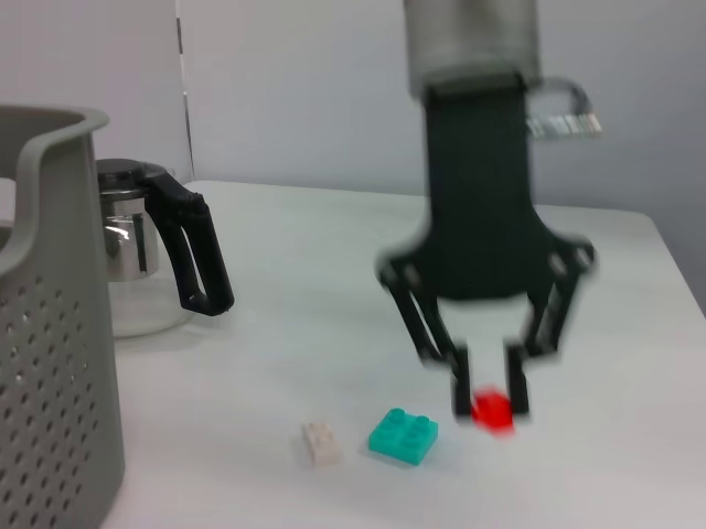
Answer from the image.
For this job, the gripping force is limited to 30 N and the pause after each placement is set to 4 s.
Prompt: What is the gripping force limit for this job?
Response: The gripping force limit is 30 N.

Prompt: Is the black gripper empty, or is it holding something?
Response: The gripper is holding a small red object.

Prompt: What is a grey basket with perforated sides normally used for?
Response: Storing or carrying items.

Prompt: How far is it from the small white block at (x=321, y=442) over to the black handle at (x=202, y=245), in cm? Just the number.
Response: 16.9

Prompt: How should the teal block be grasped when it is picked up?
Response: Gently, by two opposite sides.

